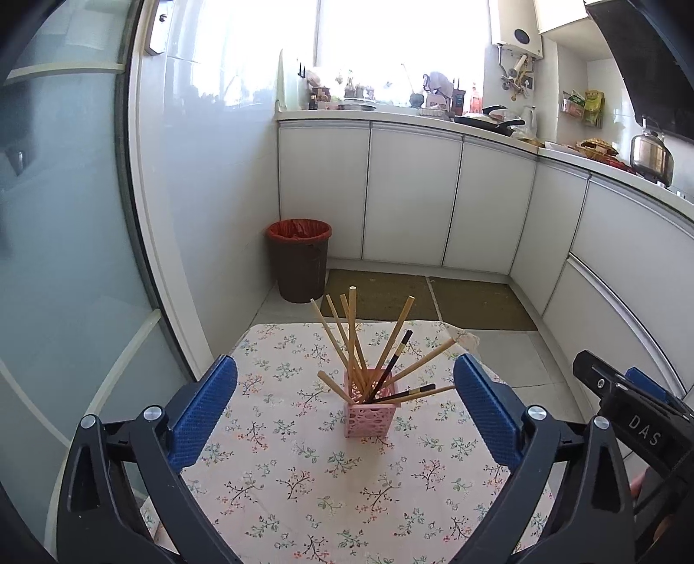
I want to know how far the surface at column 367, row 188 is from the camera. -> 43.6 inches
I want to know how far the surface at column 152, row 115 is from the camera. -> 9.2 inches
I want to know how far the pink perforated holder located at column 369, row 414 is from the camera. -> 13.6 inches
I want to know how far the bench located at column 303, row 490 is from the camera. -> 11.6 inches
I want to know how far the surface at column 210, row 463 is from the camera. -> 12.1 inches
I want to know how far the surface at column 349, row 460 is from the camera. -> 13.6 inches
